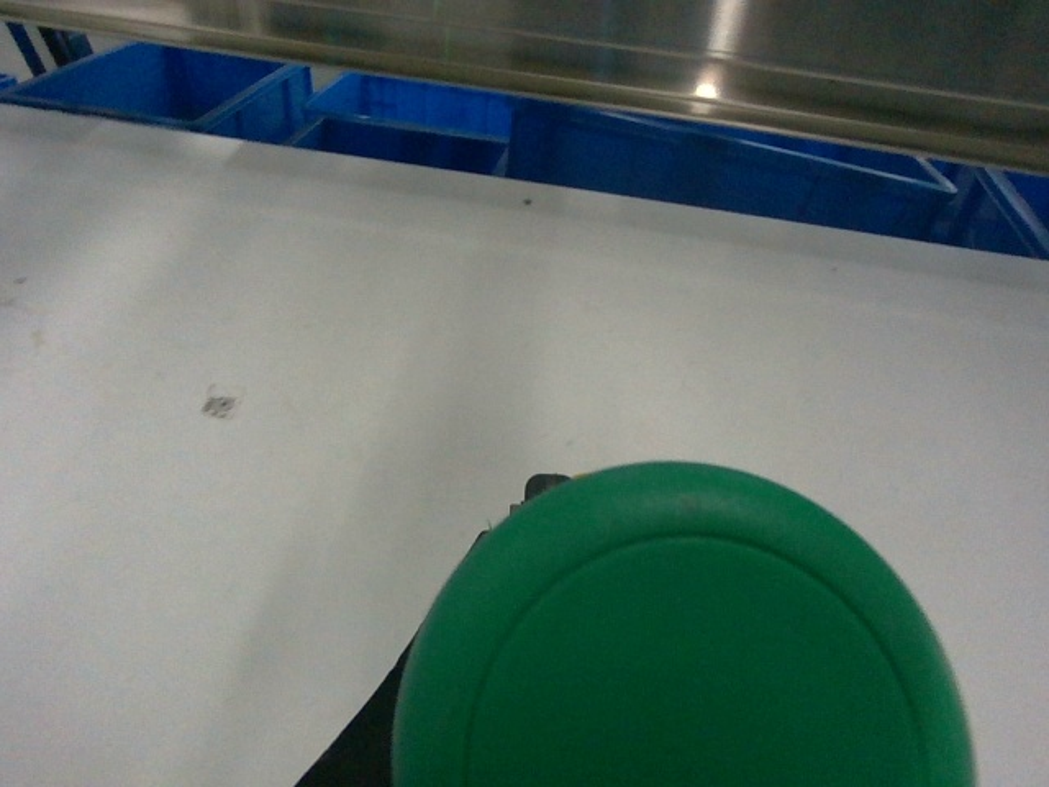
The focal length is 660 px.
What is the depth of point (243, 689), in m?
0.242
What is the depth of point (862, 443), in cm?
34.1
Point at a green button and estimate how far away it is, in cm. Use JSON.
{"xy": [689, 658], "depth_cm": 6.4}
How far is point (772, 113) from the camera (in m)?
0.363
